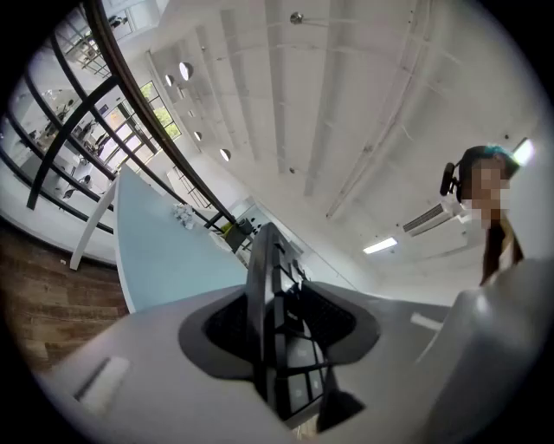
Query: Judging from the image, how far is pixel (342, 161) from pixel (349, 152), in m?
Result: 0.322 m
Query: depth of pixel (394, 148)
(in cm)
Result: 167.8 cm
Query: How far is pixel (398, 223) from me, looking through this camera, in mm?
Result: 2499 mm
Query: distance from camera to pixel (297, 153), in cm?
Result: 374.1 cm
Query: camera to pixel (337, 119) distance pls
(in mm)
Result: 2111 mm
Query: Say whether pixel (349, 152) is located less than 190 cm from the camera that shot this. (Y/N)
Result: N
